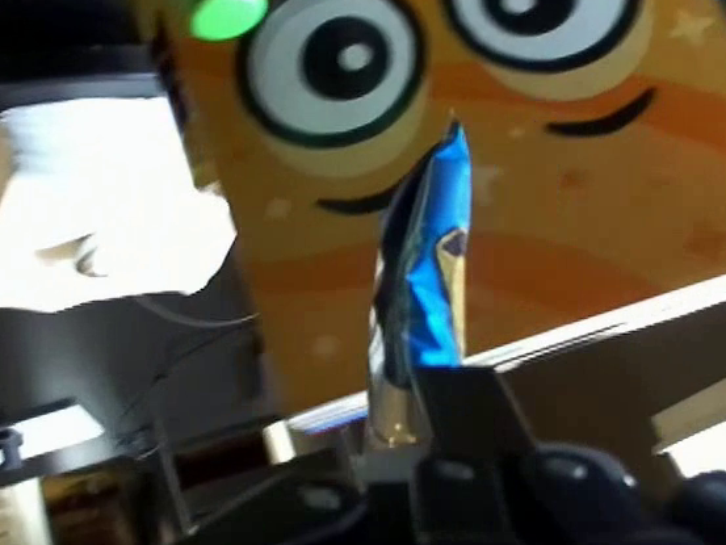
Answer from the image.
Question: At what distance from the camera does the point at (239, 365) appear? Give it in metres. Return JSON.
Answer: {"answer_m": 1.402}

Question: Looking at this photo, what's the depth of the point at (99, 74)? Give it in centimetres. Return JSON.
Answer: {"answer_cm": 56.3}

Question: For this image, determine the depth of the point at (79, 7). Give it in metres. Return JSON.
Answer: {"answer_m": 0.564}

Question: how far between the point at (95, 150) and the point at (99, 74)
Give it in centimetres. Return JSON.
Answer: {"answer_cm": 4.5}

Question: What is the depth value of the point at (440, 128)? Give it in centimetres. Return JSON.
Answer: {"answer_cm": 35.0}

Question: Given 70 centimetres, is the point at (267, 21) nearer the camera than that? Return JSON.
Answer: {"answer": true}

